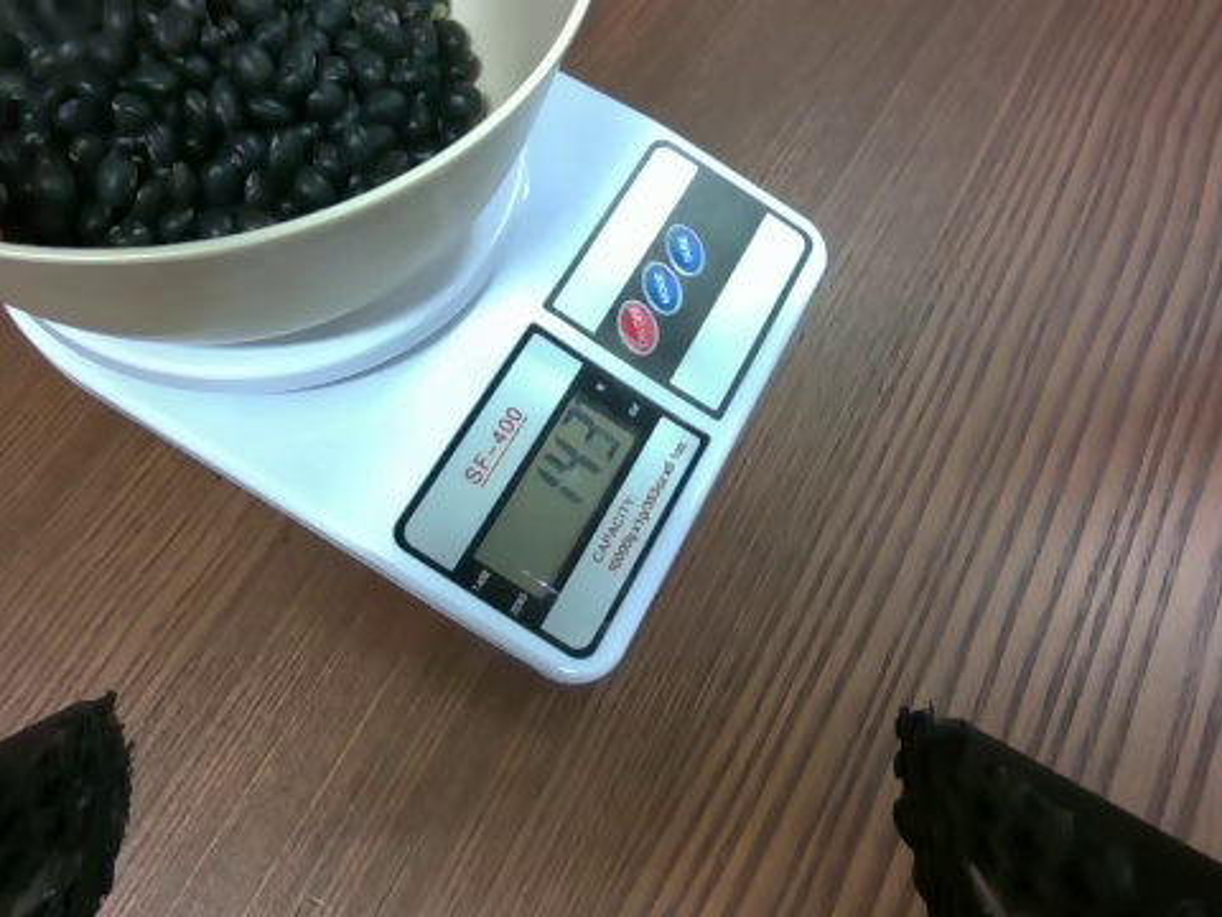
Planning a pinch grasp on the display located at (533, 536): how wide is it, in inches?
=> The width across the display located at (533, 536) works out to 0.8 in.
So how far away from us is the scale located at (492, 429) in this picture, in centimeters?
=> The scale located at (492, 429) is at a depth of 20.8 cm.
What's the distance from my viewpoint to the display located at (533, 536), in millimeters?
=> The display located at (533, 536) is at a depth of 203 mm.
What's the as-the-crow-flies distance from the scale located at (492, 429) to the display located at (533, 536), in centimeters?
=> The estimated distance from the display located at (533, 536) to the scale located at (492, 429) is 2.9 cm.
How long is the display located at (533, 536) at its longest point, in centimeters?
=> In the real world, the longest dimension of the display located at (533, 536) is about 5.0 cm.
